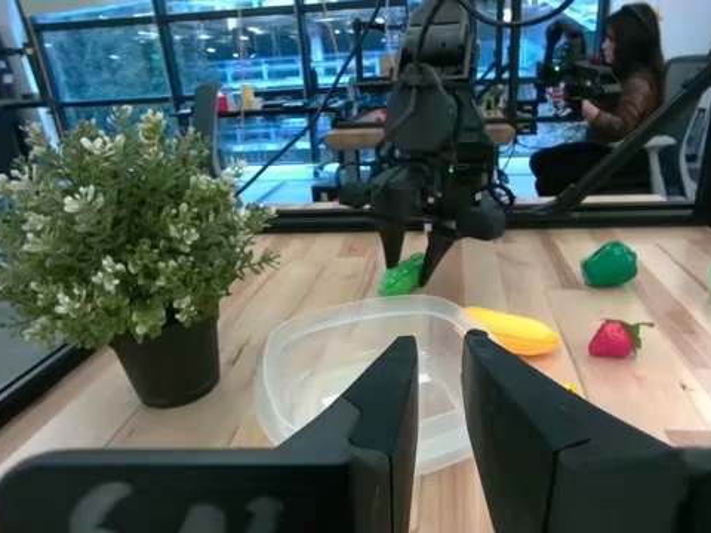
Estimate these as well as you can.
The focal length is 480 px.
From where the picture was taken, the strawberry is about 0.411 metres away.
